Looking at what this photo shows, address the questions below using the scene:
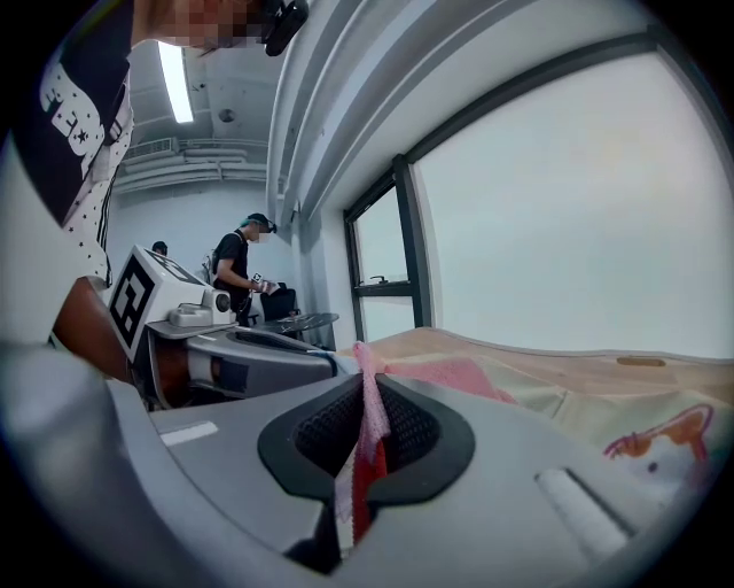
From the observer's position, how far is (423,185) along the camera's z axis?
97.1cm

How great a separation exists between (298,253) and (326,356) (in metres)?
2.220

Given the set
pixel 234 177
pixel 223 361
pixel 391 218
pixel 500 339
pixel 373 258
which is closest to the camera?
pixel 223 361

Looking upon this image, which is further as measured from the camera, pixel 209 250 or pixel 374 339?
pixel 209 250

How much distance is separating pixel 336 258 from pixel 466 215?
1.254 meters

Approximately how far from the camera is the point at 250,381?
9.0 centimetres

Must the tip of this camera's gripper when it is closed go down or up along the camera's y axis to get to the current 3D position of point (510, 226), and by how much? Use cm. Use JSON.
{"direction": "up", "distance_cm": 32.3}

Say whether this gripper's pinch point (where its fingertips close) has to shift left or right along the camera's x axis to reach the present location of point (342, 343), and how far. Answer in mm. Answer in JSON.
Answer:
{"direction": "left", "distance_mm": 254}

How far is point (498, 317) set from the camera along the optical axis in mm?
706

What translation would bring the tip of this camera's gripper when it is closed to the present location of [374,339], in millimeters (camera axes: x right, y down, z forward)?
(70, 433, 1525)

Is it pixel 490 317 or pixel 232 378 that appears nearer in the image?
pixel 232 378

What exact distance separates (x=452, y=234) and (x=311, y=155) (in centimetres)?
115.2

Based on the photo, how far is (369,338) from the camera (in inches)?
67.49

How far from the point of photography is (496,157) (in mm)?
576

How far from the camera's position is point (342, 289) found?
1.739 m

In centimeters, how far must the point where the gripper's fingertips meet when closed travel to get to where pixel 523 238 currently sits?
84.6

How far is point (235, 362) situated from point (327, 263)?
5.402 feet

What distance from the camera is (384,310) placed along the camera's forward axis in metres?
1.436

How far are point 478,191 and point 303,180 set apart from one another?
4.640 ft

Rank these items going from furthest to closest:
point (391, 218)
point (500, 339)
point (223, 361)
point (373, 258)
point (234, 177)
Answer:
point (234, 177)
point (373, 258)
point (391, 218)
point (500, 339)
point (223, 361)

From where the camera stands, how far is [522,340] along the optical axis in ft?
1.995

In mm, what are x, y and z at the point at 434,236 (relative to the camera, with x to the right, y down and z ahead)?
(395, -316, 973)

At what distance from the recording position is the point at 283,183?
1793 millimetres

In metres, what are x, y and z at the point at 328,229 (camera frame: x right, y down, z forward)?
(-0.402, -0.612, 1.695)

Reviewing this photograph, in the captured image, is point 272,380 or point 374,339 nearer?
point 272,380

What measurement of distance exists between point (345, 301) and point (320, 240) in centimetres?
68.8

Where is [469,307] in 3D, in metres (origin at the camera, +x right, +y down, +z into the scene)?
(0.539, 0.097, 0.839)
